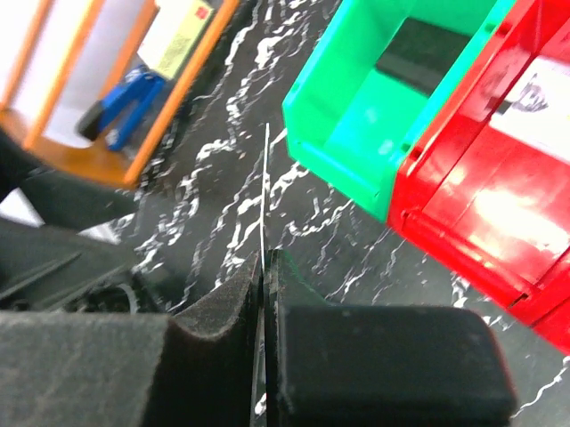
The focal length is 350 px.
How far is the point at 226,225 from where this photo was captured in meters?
0.43

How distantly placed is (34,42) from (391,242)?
0.49 m

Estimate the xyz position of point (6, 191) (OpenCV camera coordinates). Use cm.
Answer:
(-21.0, -1.9, 26.1)

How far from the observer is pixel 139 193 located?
539mm

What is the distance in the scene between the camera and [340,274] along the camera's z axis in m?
0.34

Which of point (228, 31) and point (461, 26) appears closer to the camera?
point (461, 26)

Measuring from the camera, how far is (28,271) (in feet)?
0.66

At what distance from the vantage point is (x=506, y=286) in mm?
229

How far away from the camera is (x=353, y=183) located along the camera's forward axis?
11.70 inches

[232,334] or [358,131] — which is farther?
[358,131]

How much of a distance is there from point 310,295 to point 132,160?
1.686ft

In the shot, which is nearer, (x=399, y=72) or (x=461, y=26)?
(x=461, y=26)

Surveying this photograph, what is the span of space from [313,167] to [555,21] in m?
0.20

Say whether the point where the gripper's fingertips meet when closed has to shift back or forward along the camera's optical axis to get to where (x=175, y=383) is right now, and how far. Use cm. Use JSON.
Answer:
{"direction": "back", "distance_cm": 10.8}

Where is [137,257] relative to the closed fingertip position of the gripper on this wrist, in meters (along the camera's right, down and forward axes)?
(-0.089, 0.010, 0.079)

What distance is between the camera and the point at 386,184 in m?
0.26

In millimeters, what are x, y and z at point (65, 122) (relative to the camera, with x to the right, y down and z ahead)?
(-356, -153, 561)

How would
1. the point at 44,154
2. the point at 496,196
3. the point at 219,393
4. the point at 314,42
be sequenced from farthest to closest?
the point at 44,154 > the point at 314,42 > the point at 496,196 > the point at 219,393

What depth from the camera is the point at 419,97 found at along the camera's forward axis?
31.5 centimetres

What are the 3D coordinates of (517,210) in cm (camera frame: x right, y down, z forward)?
(17.6, -0.5, 26.4)

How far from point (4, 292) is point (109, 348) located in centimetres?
21.6

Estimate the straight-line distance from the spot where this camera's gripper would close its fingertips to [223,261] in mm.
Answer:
288

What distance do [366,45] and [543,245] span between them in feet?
0.72

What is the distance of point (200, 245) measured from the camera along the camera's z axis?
45.2cm

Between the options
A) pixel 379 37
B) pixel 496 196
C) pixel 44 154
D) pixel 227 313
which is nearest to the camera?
pixel 227 313

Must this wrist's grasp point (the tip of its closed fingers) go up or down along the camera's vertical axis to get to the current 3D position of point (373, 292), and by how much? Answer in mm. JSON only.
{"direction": "down", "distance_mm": 52}

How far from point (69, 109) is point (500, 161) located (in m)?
0.63
